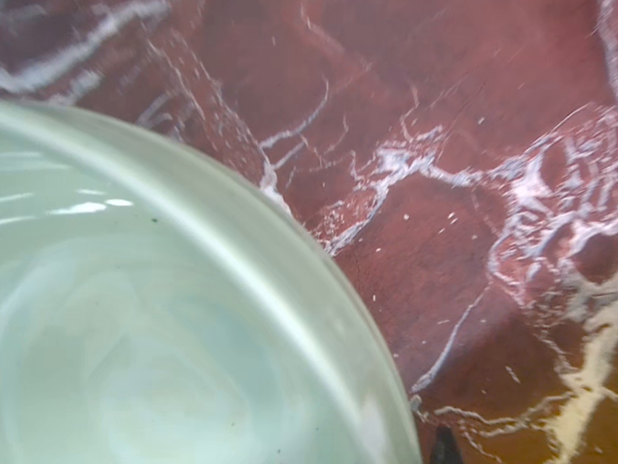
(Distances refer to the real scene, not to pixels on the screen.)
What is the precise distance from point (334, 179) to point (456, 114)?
0.07m

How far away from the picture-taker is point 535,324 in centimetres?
19.9

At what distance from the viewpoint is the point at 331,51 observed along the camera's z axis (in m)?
0.22

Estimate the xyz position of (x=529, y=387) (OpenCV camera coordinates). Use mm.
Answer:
(103, 68, 200)

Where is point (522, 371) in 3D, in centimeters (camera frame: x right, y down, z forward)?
(10.0, 6.1, 20.1)

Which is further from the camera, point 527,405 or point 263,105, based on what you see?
point 263,105

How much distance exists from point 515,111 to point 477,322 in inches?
3.81

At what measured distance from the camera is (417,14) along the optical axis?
0.694 ft

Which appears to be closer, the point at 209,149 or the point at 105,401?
the point at 105,401

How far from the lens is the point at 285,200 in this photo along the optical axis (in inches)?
8.90

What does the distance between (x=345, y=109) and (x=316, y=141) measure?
2.0 centimetres

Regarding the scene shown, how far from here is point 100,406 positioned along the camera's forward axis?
14.3cm

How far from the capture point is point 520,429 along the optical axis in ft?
0.66

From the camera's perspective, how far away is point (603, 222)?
191 mm

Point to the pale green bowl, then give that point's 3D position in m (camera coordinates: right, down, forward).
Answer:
(45, 345), at (-0.066, 0.027, 0.139)

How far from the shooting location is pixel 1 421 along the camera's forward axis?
140 millimetres

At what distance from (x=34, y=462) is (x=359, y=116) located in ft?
0.53

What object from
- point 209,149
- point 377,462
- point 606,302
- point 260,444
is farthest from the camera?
point 209,149
